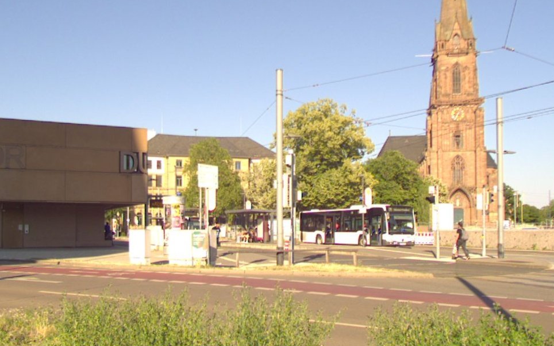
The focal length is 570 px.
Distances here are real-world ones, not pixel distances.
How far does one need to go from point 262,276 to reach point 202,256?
2.76 metres

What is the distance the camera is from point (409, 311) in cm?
1037

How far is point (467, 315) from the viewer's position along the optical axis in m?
9.78

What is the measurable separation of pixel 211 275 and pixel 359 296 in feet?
20.6

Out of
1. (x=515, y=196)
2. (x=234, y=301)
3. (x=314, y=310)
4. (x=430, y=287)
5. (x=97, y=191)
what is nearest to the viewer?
(x=314, y=310)

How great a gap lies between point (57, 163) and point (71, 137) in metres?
1.77

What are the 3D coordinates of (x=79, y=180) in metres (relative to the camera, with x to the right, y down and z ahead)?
(-12.08, 0.43, 34.23)

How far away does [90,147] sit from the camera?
114 feet

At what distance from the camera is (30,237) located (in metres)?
35.9

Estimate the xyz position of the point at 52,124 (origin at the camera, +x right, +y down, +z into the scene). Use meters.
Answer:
(-13.50, -2.85, 33.87)

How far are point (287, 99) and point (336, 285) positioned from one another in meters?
9.03

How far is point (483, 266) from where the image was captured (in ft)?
76.9

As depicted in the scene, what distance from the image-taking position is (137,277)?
1645 cm

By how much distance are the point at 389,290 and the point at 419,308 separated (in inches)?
123

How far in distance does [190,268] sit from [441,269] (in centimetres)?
972

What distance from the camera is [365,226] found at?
1581 inches

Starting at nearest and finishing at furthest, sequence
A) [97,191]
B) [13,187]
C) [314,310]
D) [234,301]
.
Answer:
1. [314,310]
2. [234,301]
3. [13,187]
4. [97,191]

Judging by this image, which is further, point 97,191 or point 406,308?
point 97,191

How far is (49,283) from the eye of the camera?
49.1ft

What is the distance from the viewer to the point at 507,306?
36.8ft

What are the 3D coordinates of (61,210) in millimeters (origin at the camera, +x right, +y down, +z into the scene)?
(-14278, 2375, 36917)

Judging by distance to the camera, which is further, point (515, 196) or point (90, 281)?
point (515, 196)

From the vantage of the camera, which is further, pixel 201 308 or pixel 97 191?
pixel 97 191
